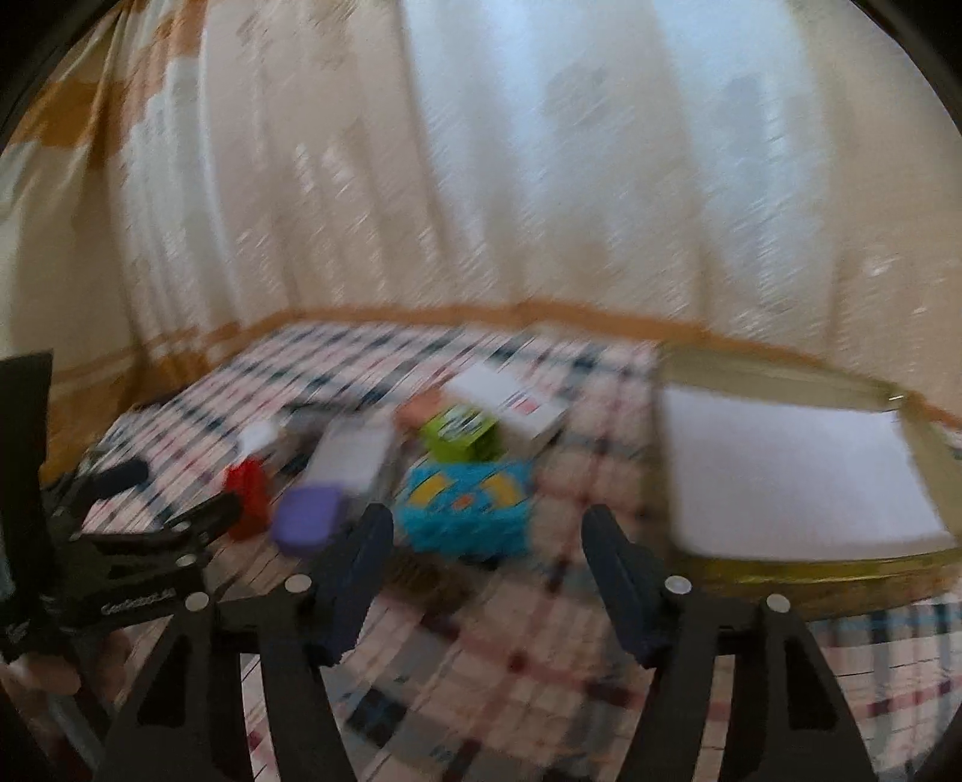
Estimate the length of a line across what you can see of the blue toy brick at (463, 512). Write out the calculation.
True size ~ 4.9 cm
Endpoints: (463, 554), (464, 463)
Size in the image = sqrt((464 - 463)**2 + (554 - 463)**2) = 91 px
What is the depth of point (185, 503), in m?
0.228
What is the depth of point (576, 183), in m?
0.303
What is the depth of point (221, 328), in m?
0.623
